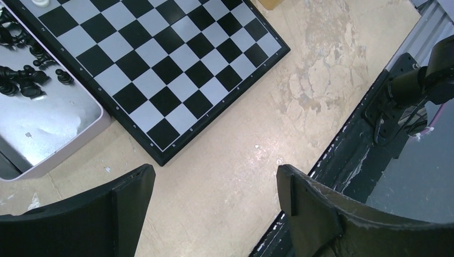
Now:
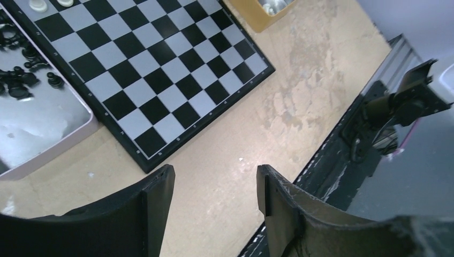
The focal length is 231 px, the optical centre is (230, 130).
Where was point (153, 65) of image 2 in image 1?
[161, 54]
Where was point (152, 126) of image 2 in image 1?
[164, 117]
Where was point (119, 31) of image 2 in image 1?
[124, 20]
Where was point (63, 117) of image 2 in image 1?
[76, 113]
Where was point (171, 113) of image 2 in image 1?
[182, 103]
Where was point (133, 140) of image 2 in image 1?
[146, 132]
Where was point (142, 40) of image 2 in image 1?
[148, 28]
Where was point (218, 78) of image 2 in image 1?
[229, 63]
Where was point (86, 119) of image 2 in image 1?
[98, 114]
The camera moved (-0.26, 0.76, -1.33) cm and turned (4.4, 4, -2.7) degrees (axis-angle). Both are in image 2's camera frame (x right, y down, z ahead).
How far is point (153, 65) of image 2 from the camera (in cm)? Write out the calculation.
Same point in image 1: (161, 54)
Lens distortion: small
Corrected for the turn = (161, 54) rotated by (-4.4, -4, 2.7) degrees = (148, 68)
Shift in x = 148 - 153 = -5 px, too small to triangulate
Depth by eye ≈ 33.2 cm
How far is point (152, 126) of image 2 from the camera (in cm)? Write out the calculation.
Same point in image 1: (164, 117)
Lens distortion: small
Corrected for the turn = (164, 117) rotated by (-4.4, -4, 2.7) degrees = (147, 131)
Shift in x = 147 - 152 = -5 px, too small to triangulate
Depth by eye ≈ 31.5 cm
